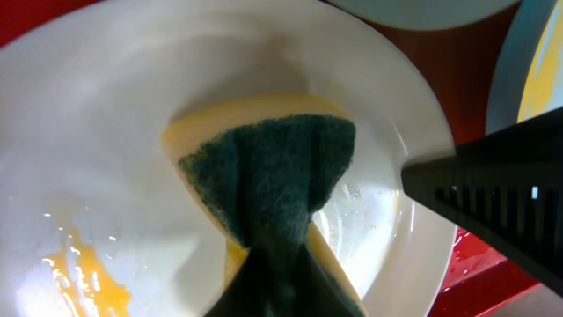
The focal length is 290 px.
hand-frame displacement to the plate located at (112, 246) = 0.06 m to the left / 0.00 m up / 0.01 m forward
